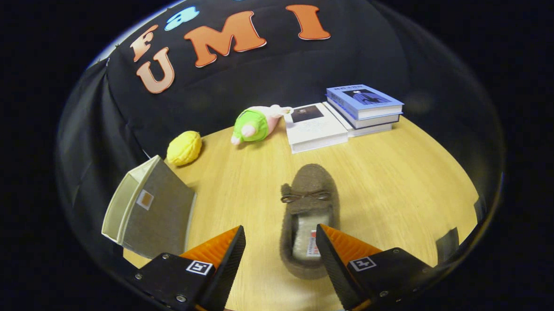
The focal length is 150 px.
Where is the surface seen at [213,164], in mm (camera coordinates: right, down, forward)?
(-206, 32, 469)

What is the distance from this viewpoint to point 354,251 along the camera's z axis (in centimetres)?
7.7

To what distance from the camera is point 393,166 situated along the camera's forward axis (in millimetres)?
264

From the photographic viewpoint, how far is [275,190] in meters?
0.32

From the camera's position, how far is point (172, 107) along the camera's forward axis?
2.182 ft

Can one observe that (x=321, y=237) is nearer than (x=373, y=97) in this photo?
Yes

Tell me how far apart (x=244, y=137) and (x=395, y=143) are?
0.42 metres

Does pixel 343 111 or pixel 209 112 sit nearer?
pixel 343 111

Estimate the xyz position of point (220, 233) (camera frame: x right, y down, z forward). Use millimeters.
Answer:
(-117, 180, 262)

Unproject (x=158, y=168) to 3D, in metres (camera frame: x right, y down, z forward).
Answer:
(-0.255, 0.028, 0.259)

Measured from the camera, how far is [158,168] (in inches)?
10.19

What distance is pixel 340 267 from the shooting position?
6.2 cm

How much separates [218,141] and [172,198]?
35.4 cm

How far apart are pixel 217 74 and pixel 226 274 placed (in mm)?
772

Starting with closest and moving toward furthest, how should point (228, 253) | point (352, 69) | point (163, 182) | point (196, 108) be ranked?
point (228, 253) → point (163, 182) → point (352, 69) → point (196, 108)

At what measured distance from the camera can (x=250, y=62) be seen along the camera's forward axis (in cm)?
55.9

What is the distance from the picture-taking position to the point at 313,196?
7.70 inches

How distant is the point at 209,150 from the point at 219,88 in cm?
35.1

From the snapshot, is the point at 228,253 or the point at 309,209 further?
the point at 309,209

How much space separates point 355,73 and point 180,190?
0.87 m

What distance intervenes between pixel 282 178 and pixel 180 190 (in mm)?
254

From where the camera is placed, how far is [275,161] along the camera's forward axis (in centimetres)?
38.9

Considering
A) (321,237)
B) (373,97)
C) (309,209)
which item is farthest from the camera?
(373,97)
